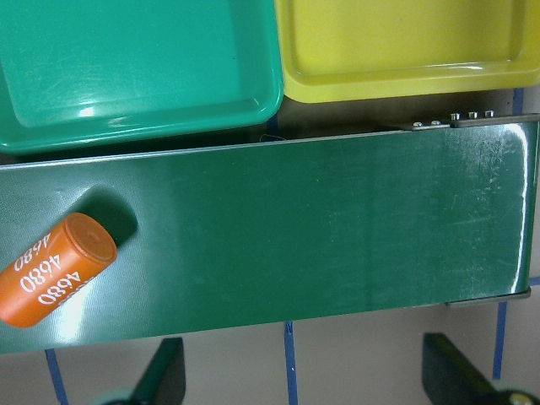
From the wrist camera's point of view, how high or low is the orange cylinder relative to the gripper's aim in centimetres? Digits only. Use signs: + is down.
Answer:
-1.5
How far must you still advance to be level with the orange cylinder in centimetres? Digits only.
Answer:
10.5
Sideways distance, fingertips to the orange cylinder in centimetres? Digits only. Use signs: + is right.
Answer:
-14.2
